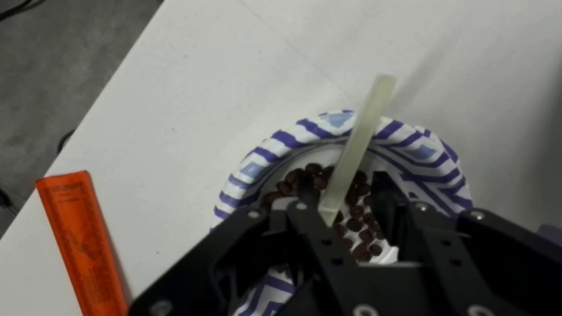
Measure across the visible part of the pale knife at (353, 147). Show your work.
True span ≈ 1.1 cm
Edge pixels: (345, 144), (365, 153)
Span in pixels = √((365 − 345)² + (153 − 144)²) = 22 px
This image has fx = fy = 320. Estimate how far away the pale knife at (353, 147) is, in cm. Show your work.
Depth = focal length × true span / span in pixels = 320 × 1.1 / 22 = 16.0 cm
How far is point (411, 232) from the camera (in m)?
0.12
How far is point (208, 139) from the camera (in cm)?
19.6
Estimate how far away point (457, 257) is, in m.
0.09
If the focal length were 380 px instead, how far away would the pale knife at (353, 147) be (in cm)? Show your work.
Depth = focal length × true span / span in pixels = 380 × 1.1 / 22 = 19.0 cm
